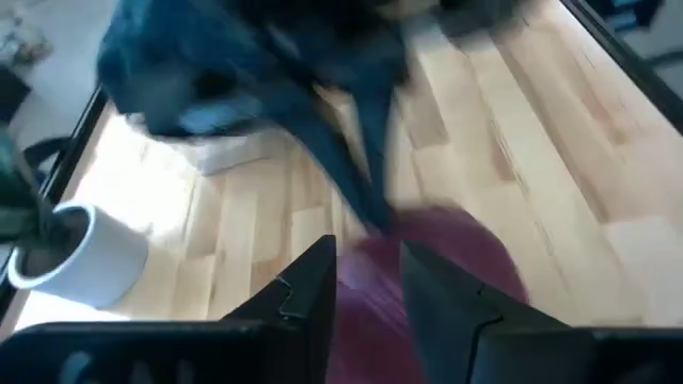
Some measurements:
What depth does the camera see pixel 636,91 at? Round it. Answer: Pixel 636,91 sits about 33 cm away.
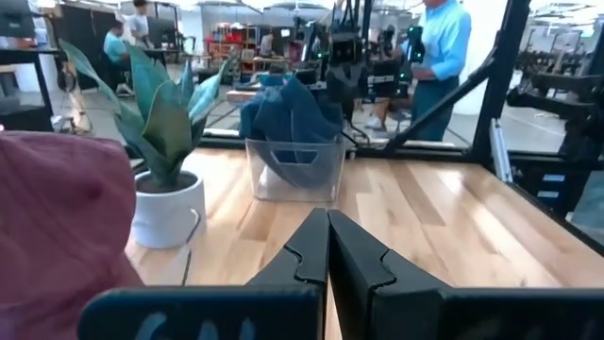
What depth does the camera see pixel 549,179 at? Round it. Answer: Pixel 549,179 sits about 76 cm away.
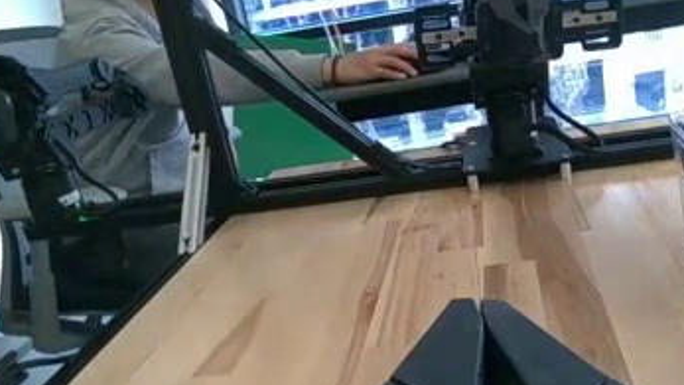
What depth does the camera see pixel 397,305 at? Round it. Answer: Pixel 397,305 sits about 52 cm away.
